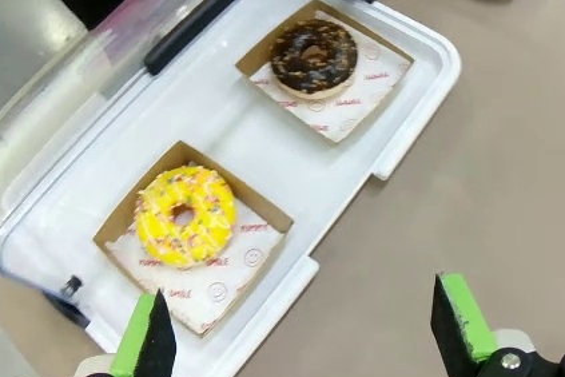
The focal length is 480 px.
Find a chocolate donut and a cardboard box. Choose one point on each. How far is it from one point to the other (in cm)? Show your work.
Chocolate donut: at (313, 52), depth ≈ 50.2 cm
Cardboard box: at (385, 64), depth ≈ 51.2 cm
Difference across the image ≈ 7.9 cm
Depth difference = 51.2 - 50.2 = 1.0 cm
Distance = √(difference across the image² + depth difference²) = √(7.9² + 1.0²) = 8.0 cm
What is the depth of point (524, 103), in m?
0.491
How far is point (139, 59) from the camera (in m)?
0.313
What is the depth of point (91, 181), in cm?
48.2
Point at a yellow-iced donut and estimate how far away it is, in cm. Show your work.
Location: (195, 191)
Opposite edges: (135, 216), (234, 216)
Span in the image = 234 - 135 = 99 px
True span ≈ 9.2 cm
Distance = focal length × true span / span in the image = 480 × 9.2 / 99 = 44.6 cm
